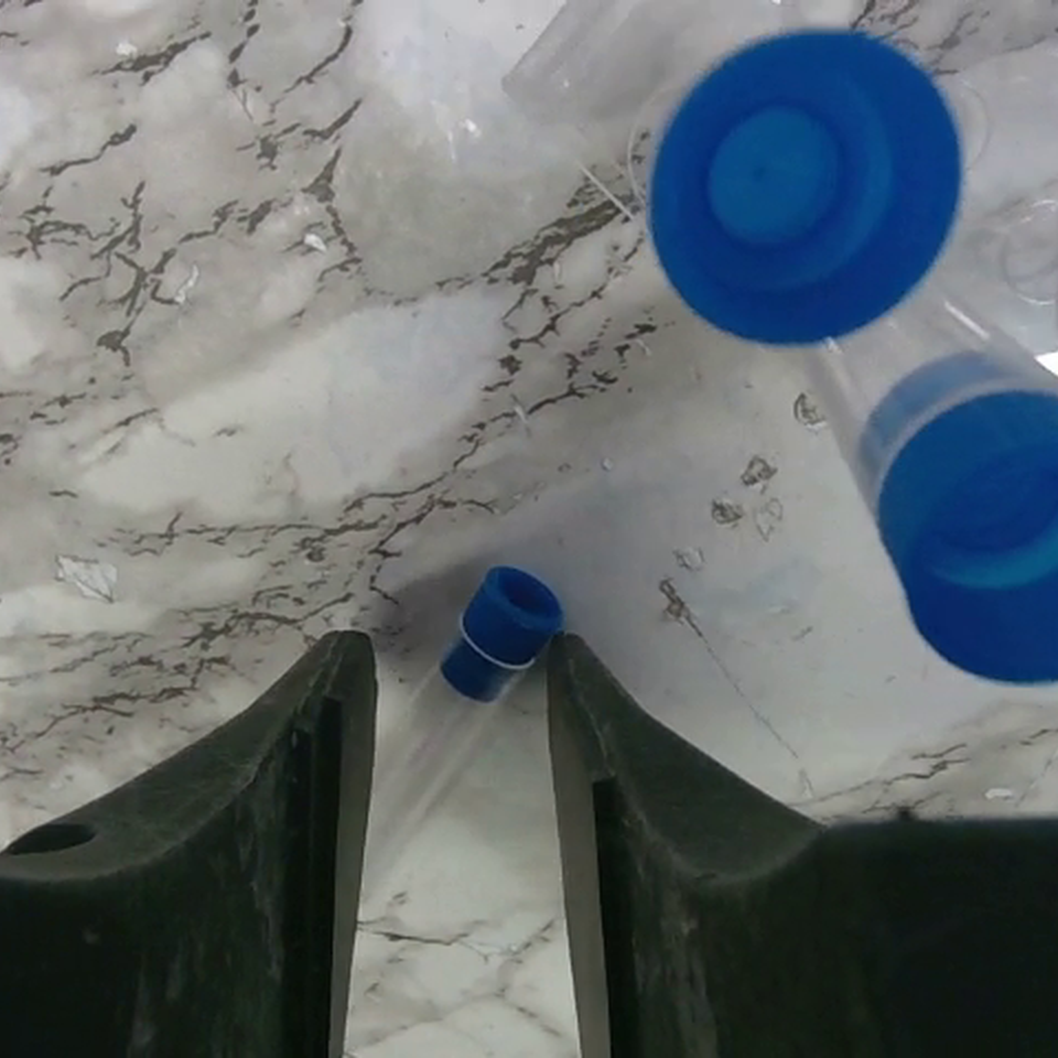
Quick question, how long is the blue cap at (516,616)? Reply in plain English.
0.022 meters or so.
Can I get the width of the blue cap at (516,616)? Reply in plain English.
About 0.013 meters.
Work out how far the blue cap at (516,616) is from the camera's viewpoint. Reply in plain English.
0.144 meters or so.
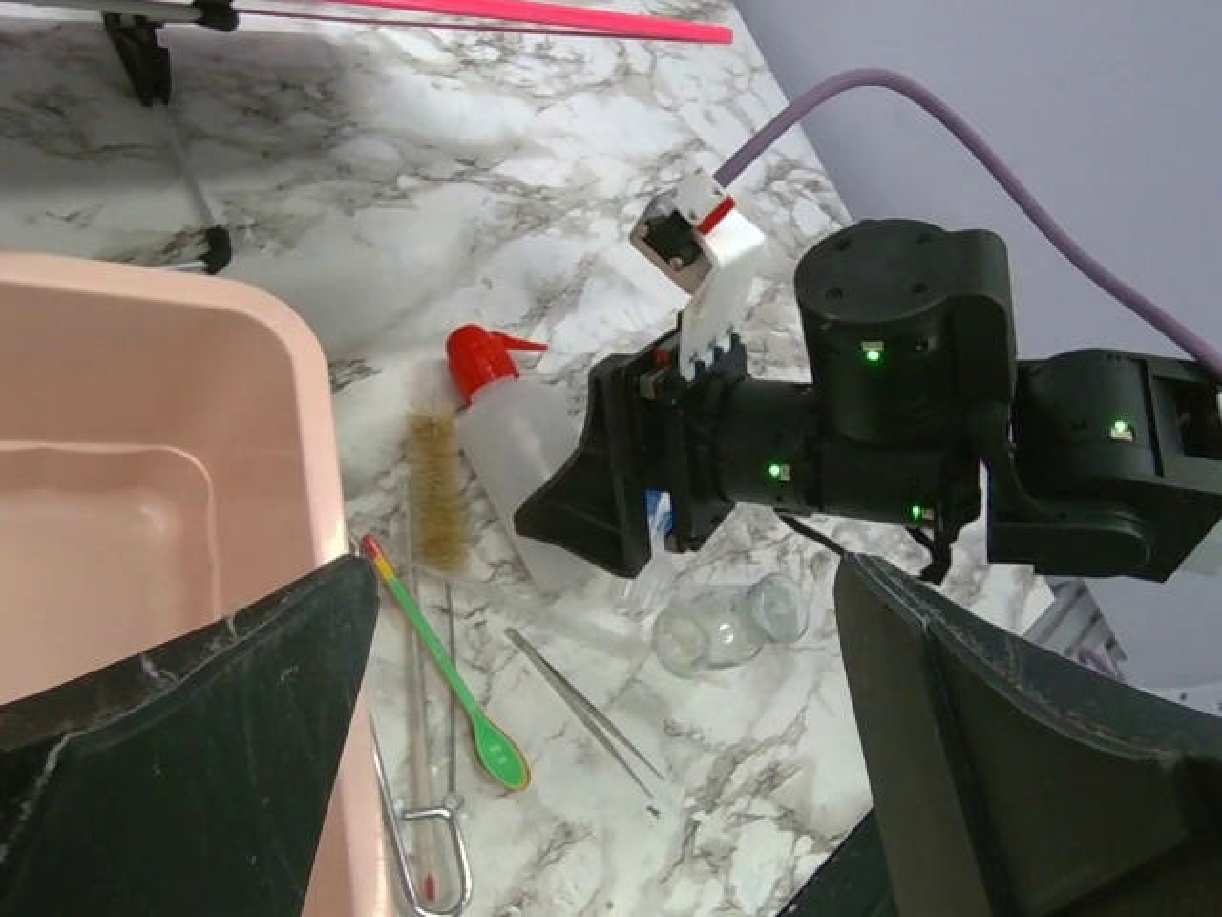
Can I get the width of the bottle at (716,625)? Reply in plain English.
About 0.044 meters.
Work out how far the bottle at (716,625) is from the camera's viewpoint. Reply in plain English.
0.469 meters or so.
